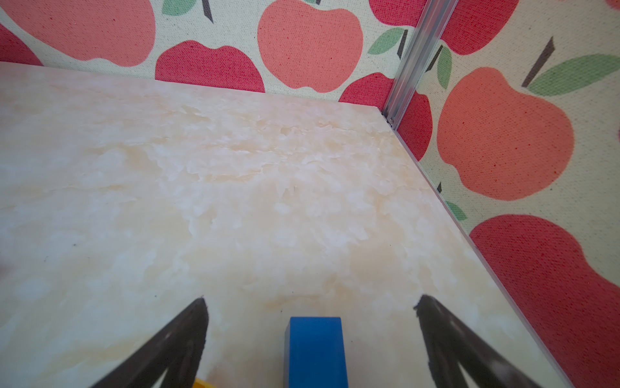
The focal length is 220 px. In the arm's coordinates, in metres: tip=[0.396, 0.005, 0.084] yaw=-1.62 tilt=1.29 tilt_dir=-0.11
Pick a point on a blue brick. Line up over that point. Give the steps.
Blue brick: pixel (315, 352)
Spot straight below the gripper: (296, 338)
Gap right in the picture ≈ 0.011 m
Gap up in the picture ≈ -0.006 m
Picture right, in the arm's axes = (cos(yaw), sin(yaw)) = (cos(-1.62), sin(-1.62)) = (-0.049, -0.999)
Picture up, in the arm's axes = (-sin(yaw), cos(yaw)) = (0.999, -0.049)
Move = gap right × picture right + gap up × picture up = 0.011 × (-0.049, -0.999) + (-0.006) × (0.999, -0.049) = (-0.007, -0.011) m
Goal = tip + move = (0.396, 0.005) + (-0.007, -0.011) = (0.389, -0.006) m
Length of the move = √((-0.007)² + (-0.011)²) = 0.013 m
Lined up to begin with (within 0.02 m)? 0.013 < 0.02, so yes
